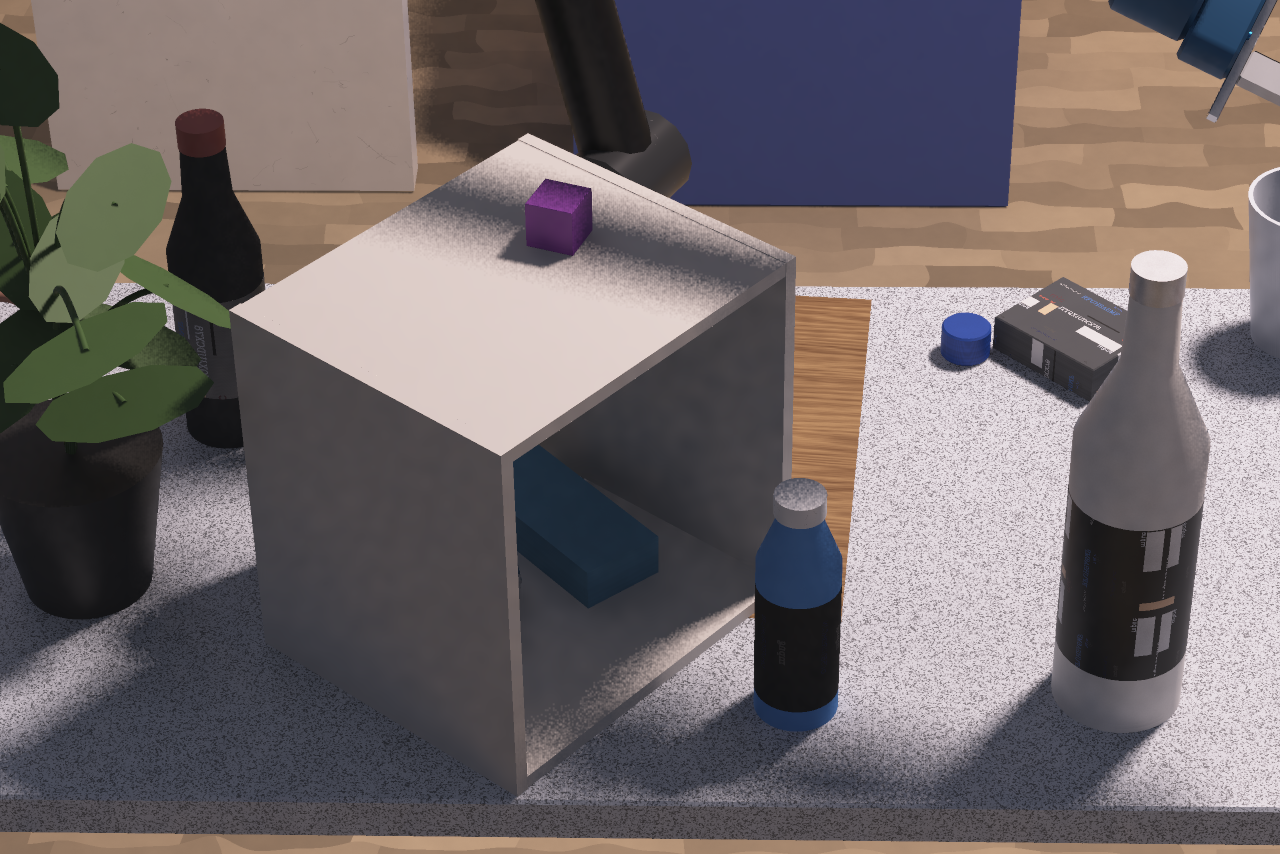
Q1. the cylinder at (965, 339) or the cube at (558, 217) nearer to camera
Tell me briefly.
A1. Closer: the cube

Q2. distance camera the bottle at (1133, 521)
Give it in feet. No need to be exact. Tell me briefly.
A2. The depth is 6 feet.

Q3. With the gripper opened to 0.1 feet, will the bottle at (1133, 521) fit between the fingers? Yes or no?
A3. no

